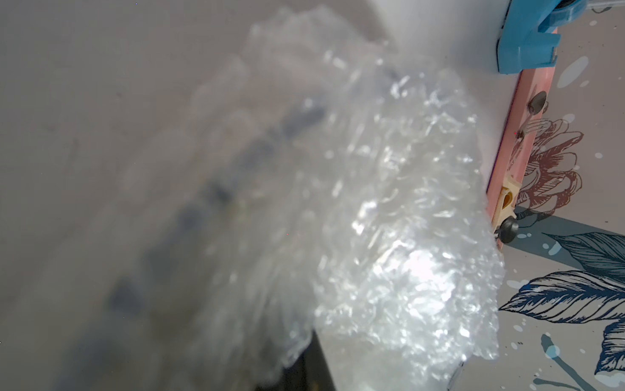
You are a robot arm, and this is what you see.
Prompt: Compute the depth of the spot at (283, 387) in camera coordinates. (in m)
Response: 0.071 meters.

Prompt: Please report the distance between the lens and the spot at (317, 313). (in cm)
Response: I'd say 9.0 centimeters.

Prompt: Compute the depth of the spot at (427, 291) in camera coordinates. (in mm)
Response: It's 117 millimeters away.

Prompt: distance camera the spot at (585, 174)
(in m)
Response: I'd say 0.619 meters.

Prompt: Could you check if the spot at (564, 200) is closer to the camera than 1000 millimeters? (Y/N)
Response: Y.

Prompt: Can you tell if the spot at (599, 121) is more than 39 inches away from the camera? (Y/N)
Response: N.

